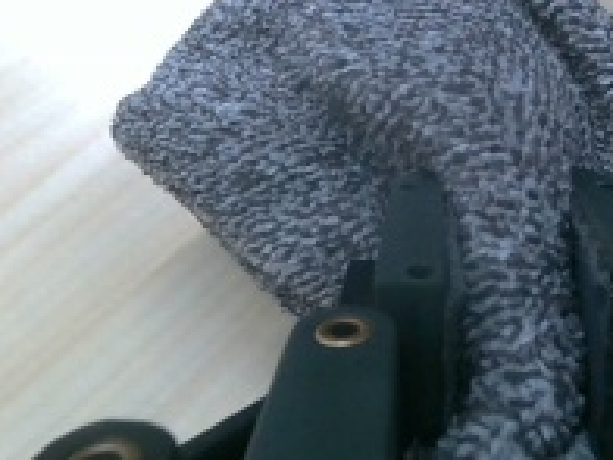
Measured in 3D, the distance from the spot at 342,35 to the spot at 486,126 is 0.027 metres.
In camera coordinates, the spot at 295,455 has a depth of 0.056 metres.
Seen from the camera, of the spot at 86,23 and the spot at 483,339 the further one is the spot at 86,23.
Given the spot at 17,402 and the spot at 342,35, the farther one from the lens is the spot at 17,402.
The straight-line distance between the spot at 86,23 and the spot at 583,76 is 0.191 metres.
